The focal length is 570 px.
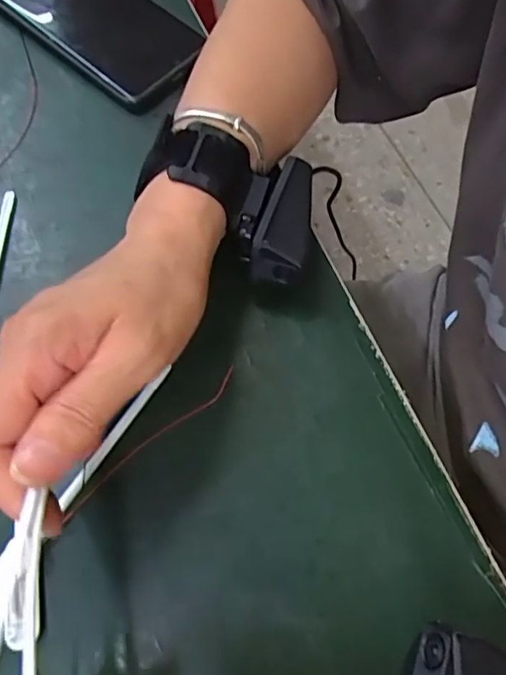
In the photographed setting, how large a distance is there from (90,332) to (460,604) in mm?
199

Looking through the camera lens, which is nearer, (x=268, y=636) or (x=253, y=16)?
(x=268, y=636)

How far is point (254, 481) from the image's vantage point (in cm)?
28.0

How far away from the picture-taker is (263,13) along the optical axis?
1.025 feet

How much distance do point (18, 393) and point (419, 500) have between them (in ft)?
0.61

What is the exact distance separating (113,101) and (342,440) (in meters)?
0.26

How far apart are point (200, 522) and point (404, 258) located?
0.96 meters

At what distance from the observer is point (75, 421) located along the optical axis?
0.21m

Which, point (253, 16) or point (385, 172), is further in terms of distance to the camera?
point (385, 172)

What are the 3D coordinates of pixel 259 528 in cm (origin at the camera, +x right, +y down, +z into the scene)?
(0.3, 8.9, 27.0)

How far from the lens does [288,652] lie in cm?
25.3

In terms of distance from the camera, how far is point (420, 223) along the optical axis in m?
1.20

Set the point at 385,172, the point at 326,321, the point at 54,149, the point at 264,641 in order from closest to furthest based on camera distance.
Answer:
the point at 264,641
the point at 326,321
the point at 54,149
the point at 385,172

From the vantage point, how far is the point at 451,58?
31.4cm

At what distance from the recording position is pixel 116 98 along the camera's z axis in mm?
368

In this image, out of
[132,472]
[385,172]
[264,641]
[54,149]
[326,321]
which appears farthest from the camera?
[385,172]

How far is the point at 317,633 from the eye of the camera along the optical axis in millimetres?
255

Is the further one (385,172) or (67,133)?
(385,172)

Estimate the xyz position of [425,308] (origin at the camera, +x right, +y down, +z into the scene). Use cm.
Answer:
(15.3, -2.6, 50.5)

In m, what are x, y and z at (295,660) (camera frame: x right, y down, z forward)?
(0.018, 0.139, 0.252)

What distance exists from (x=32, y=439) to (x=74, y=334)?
40 millimetres

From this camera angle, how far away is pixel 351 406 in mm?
292

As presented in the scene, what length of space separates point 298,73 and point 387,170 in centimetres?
95.2
